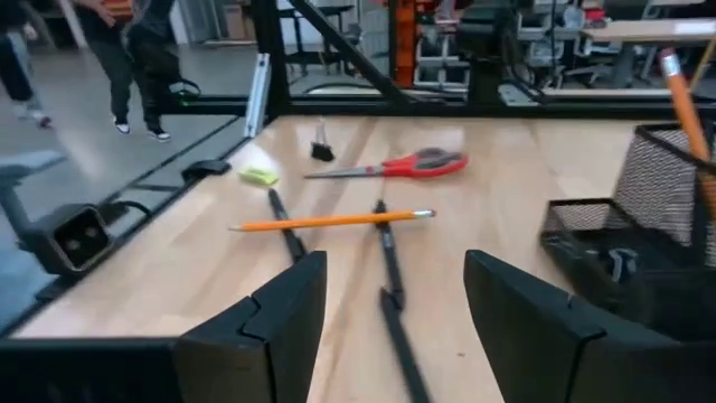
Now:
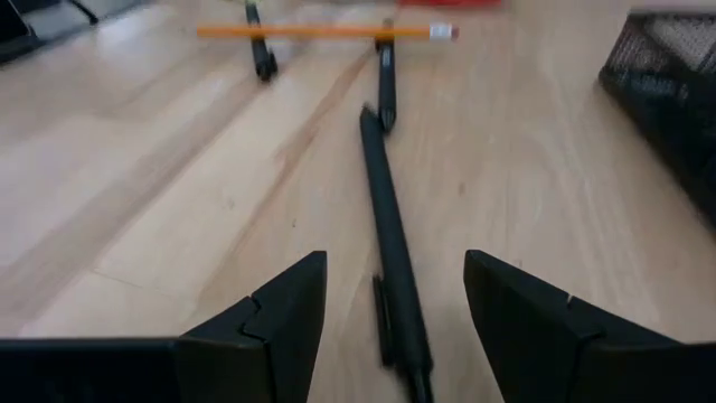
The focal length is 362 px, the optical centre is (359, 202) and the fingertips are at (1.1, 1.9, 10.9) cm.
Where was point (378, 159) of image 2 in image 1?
[398, 330]
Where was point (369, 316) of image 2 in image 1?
out of view
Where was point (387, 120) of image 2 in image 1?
[400, 300]
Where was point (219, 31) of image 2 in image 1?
[258, 226]
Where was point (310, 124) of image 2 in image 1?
[344, 306]
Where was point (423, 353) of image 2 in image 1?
out of view
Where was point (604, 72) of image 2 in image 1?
[541, 236]
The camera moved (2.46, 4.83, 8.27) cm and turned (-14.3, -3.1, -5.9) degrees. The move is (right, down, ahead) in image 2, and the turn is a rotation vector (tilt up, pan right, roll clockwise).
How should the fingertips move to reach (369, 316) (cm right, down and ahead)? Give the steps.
In image 1: out of view, so can't triangulate
Depth ≈ 11.3 cm
Right of the camera = (x − centre x) × depth / focal length = (369 − 359) × 11.3 / 362 = 0.3 cm
Down from the camera = (y − centre y) × depth / focal length = (316 − 202) × 11.3 / 362 = 3.6 cm
Offset = (right, down, depth) − fingertips = (0.3, 3.6, 11.3) − (1.1, 1.9, 10.9) = (-0.8, 1.7, 0.4) cm
Between the fingers? maybe
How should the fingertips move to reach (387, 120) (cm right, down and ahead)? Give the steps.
In image 1: (400, 300)
Lens distortion: small
With the camera's turn undone = (400, 300) rotated by (14.3, 3.1, 5.9) degrees = (413, 212)
Shift in y = 212 − 120 = 92 px
Pixels from centre = 212 − 202 = 10 px
Depth = (focal length × move down − pixels from centre × move ahead) / shift = (362 × 4.83 − 10 × 8.27) / 92 = (1748.46 − 82.7) / 92 = 1665.76 / 92 = 18.1 cm
Right of the camera = (x − centre x) × depth / focal length = (387 − 359) × 18.1 / 362 = 1.4 cm
Down from the camera = (y − centre y) × depth / focal length = (120 − 202) × 18.1 / 362 = -4.1 cm
Offset = (right, down, depth) − fingertips = (1.4, -4.1, 18.1) − (1.1, 1.9, 10.9) = (0.3, -6.0, 7.2) cm
Between the fingers? no
